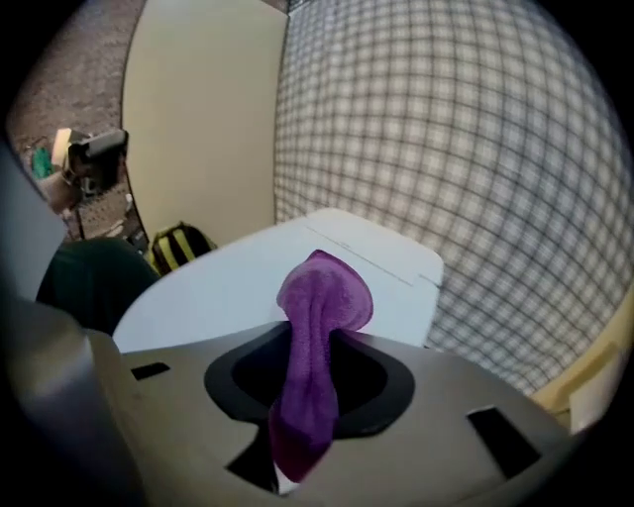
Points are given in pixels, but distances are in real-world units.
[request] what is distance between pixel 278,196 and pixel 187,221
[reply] 62.2cm
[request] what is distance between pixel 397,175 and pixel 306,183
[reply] 47.8cm
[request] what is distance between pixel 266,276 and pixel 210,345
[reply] 20.0cm
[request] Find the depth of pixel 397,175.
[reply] 44.7cm
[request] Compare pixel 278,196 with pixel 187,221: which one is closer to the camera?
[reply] pixel 187,221
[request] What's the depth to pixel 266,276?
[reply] 25.8cm
